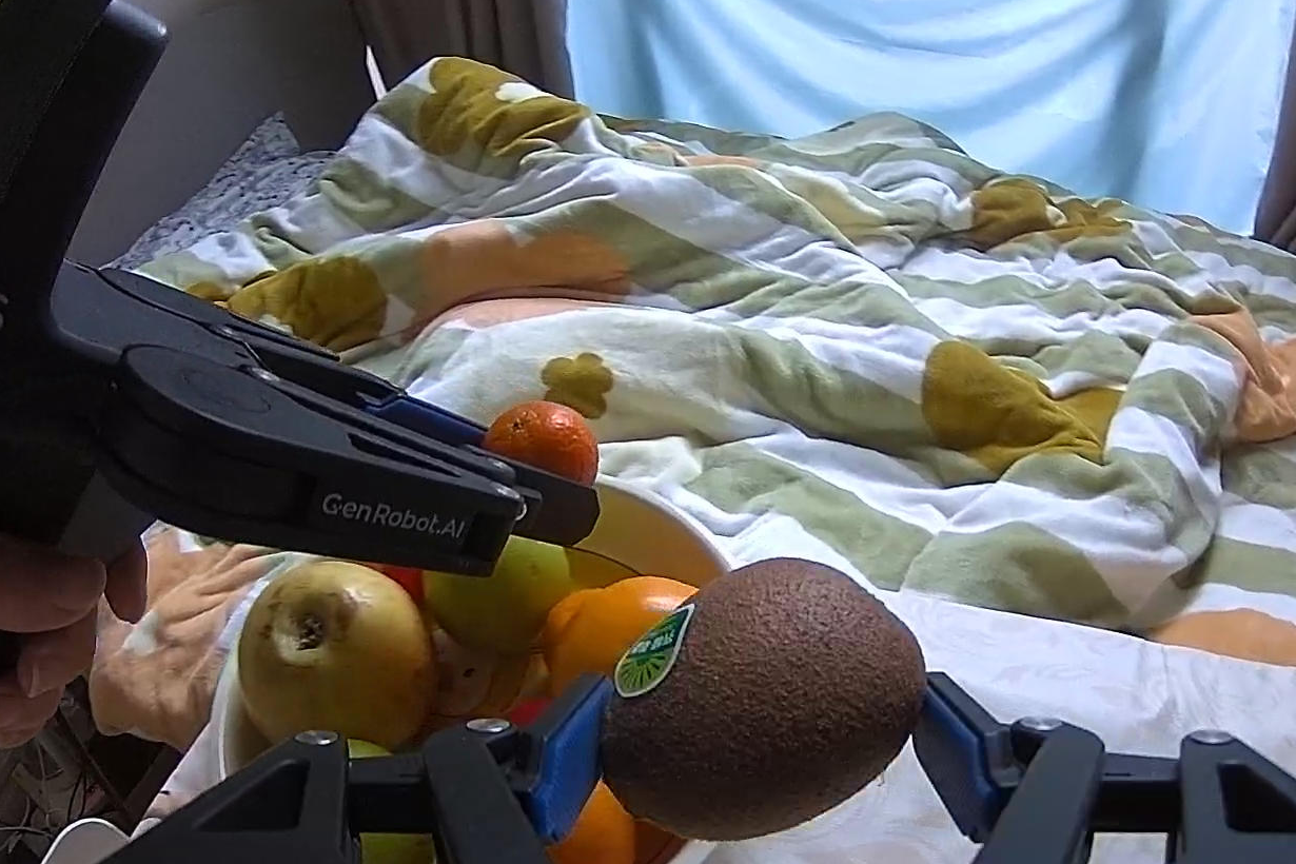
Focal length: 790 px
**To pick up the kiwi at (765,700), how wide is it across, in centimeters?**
5.4 cm.

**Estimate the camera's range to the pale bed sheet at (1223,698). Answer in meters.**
0.258 m.

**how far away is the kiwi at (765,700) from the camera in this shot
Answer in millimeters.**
114 mm.

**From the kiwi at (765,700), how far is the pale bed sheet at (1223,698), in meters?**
0.234 m.

